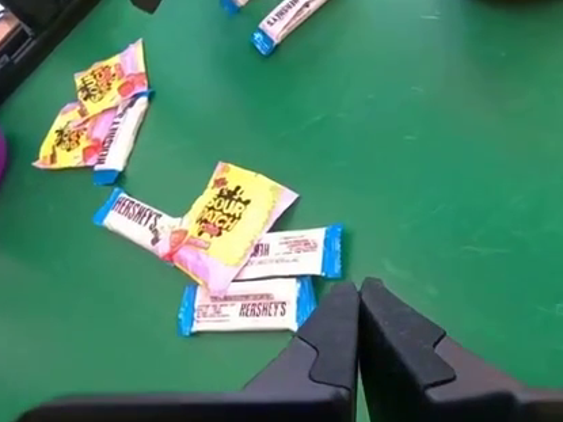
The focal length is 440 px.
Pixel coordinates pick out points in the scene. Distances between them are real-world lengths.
Input: I'd like to know the distance between the point at (419, 26) and the point at (126, 90).
Output: Around 265 millimeters, point to point.
Input: I'd like to know the distance between the point at (153, 154) and the point at (196, 257).
Output: Around 121 millimeters, point to point.
Input: I'd like to know the distance between the point at (286, 284) and the point at (143, 257).
Output: Around 129 millimeters, point to point.
Input: Guess how far the point at (286, 284) is from the lens.
Output: Estimated at 257 millimeters.
Input: Depth of the point at (419, 26) from the viewer?
Output: Roughly 298 millimeters.
Input: quick q: the point at (126, 90) farther from cam than the point at (196, 257)?
Output: Yes
